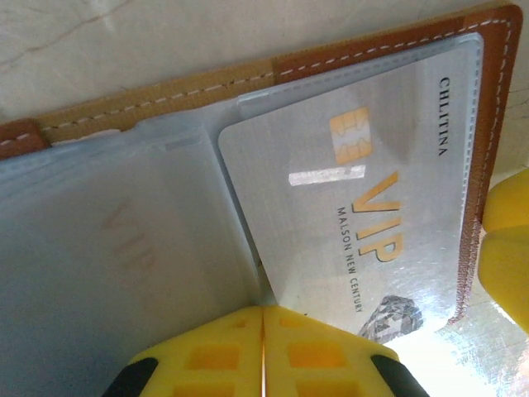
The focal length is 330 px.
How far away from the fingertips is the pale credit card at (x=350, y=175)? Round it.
5 cm

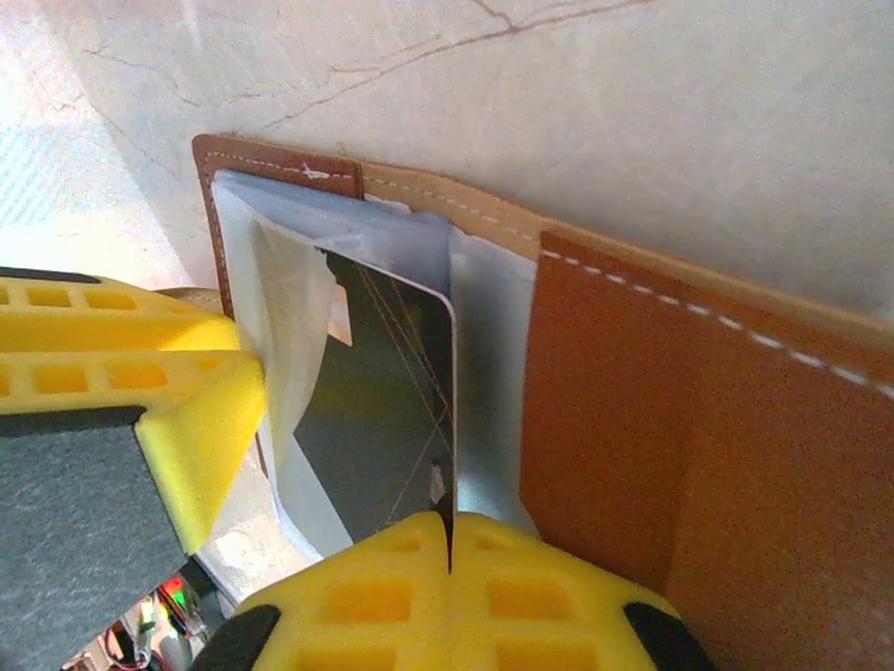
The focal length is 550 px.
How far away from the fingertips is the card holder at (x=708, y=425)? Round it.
5 cm

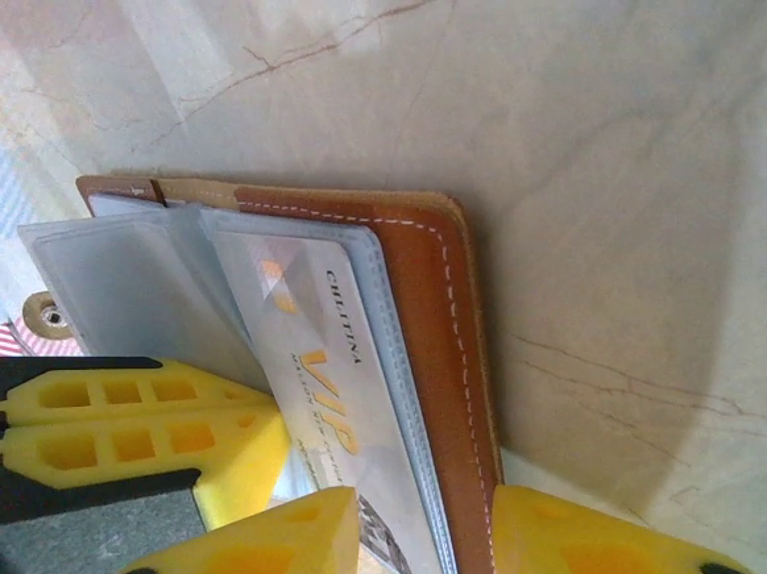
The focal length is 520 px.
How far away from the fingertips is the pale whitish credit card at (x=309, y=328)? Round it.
4 cm

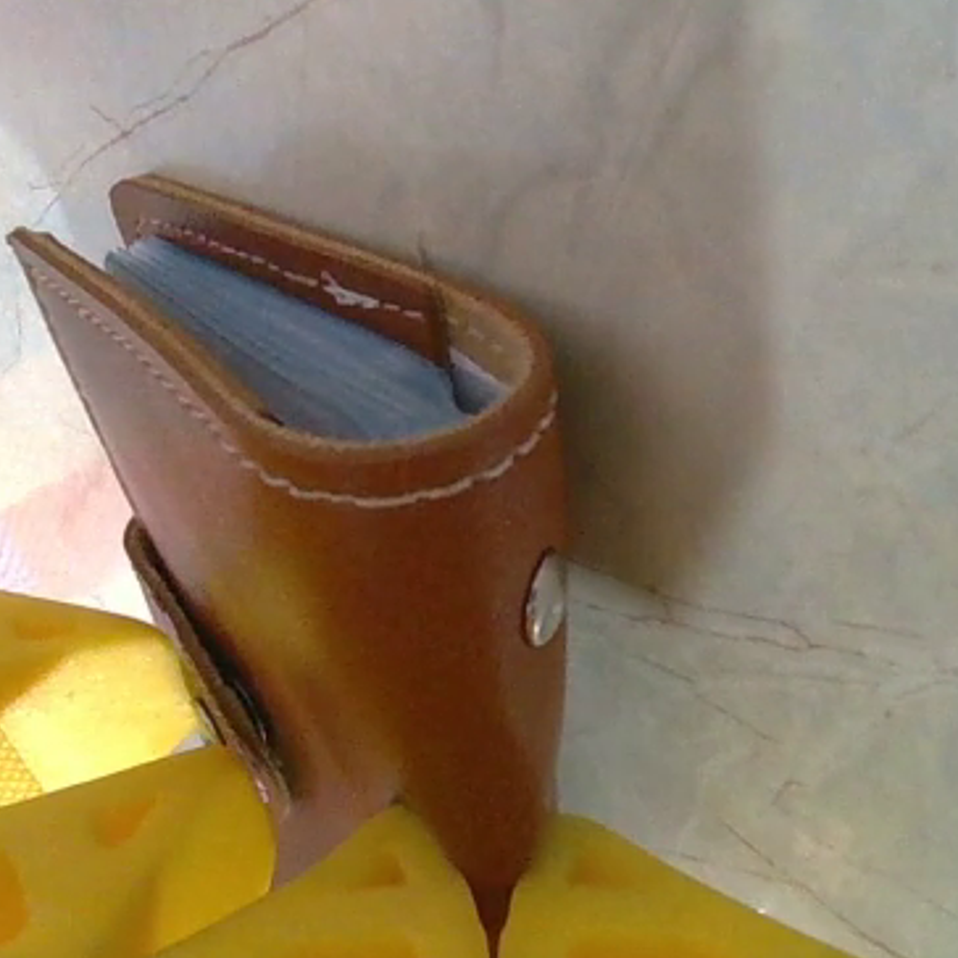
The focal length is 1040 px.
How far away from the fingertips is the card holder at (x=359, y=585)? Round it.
4 cm

